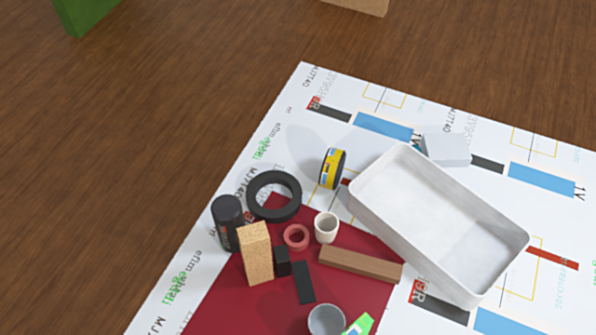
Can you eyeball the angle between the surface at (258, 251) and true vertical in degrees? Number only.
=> 0
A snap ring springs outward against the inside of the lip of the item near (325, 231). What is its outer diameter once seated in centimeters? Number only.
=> 4
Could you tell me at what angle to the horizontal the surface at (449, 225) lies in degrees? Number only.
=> 0
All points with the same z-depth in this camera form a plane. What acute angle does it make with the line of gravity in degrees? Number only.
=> 55
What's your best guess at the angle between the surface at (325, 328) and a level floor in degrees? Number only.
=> 0
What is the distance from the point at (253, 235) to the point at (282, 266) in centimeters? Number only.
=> 13
